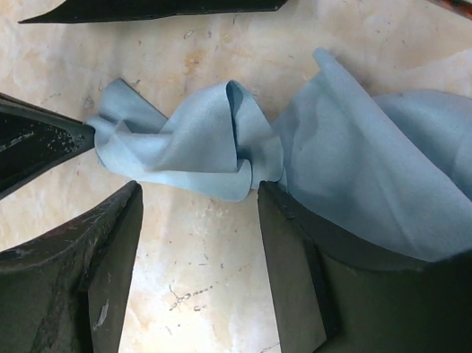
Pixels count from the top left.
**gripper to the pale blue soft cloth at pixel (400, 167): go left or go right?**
Right

